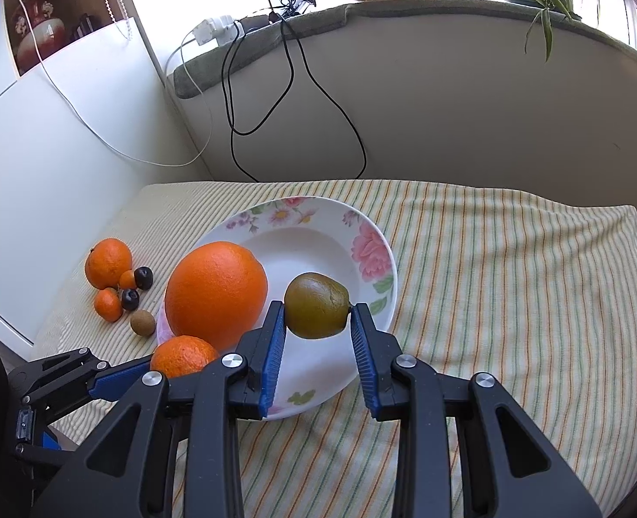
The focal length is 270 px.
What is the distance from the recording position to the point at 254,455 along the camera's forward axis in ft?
0.42

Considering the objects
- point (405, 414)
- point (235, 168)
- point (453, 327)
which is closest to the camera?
point (405, 414)

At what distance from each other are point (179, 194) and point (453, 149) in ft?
1.47

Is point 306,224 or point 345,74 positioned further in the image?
point 345,74

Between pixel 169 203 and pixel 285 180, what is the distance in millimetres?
265

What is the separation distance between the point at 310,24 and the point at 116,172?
0.47m

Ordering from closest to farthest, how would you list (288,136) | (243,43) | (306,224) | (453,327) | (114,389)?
(114,389)
(453,327)
(306,224)
(243,43)
(288,136)

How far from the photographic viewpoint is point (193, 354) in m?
0.11

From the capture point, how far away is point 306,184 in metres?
0.29

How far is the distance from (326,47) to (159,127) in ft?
1.39

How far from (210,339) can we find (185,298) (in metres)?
0.03

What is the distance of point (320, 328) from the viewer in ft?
0.37

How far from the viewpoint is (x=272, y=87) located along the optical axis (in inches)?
15.29

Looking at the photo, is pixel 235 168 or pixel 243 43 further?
pixel 235 168

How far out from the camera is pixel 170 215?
34.5 cm

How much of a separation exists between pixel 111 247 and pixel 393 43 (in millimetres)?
464

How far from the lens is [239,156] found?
555 millimetres

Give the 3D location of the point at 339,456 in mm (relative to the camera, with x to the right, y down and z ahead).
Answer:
(12, 110, 119)

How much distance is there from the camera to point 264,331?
9.5 cm

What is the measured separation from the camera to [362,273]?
0.566ft

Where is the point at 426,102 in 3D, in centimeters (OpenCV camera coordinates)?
(16.3, -23.0, 32.4)

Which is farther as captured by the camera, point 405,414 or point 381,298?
point 381,298

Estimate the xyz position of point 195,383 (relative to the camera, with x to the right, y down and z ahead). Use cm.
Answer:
(-3.9, 4.0, 7.2)
